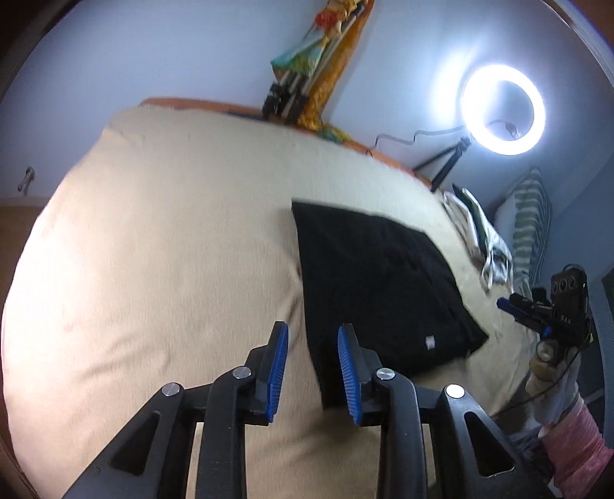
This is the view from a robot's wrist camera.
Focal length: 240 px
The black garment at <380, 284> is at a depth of 23.9 cm.
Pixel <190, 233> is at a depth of 19.1 cm.
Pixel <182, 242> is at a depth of 18.4 cm.
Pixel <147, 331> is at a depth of 13.5 cm.
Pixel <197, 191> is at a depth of 21.9 cm.
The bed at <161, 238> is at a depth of 17.6 cm.
